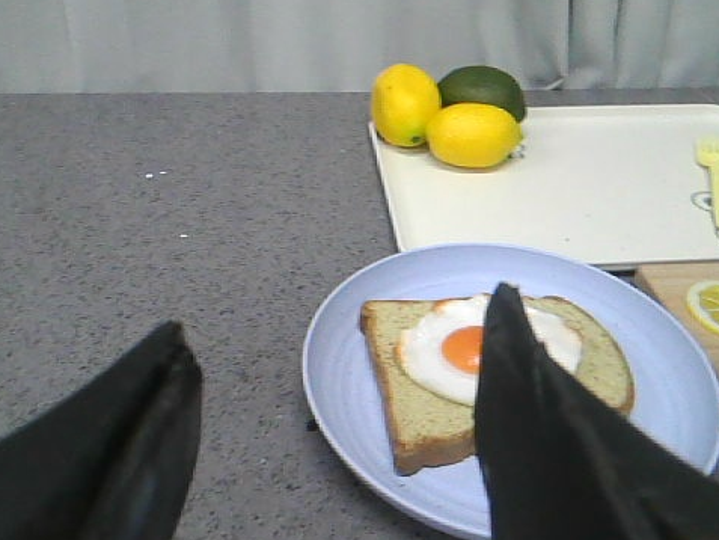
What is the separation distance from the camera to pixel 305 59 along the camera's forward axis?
766 mm

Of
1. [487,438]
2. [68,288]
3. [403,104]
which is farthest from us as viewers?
[403,104]

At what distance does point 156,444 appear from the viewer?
0.095m

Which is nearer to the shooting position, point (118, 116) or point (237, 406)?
point (237, 406)

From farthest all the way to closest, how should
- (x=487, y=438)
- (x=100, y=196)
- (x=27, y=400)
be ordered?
(x=100, y=196) → (x=27, y=400) → (x=487, y=438)

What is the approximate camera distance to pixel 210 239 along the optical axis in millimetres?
556

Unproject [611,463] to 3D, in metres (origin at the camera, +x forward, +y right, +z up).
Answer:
(0.081, 0.027, -0.020)

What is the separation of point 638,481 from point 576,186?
0.596 metres

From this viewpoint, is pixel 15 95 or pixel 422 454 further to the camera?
pixel 15 95

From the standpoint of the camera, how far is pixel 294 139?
69.4cm

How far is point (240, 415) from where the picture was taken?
1.371 feet

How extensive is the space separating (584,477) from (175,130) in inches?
26.32

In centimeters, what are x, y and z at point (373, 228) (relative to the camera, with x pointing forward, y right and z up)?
(57.3, 1.1, 3.2)

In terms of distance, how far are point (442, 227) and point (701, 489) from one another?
0.514m

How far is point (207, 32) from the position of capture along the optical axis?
2.415ft

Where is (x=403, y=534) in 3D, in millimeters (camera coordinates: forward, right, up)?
(361, 21, -124)

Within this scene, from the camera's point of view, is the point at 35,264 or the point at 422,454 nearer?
the point at 422,454

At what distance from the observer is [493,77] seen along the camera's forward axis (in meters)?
0.656

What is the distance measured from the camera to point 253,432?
0.408m

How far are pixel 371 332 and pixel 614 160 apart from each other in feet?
1.179

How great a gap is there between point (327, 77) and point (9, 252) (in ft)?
1.251

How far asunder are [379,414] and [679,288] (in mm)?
232

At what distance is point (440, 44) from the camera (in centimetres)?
77.6
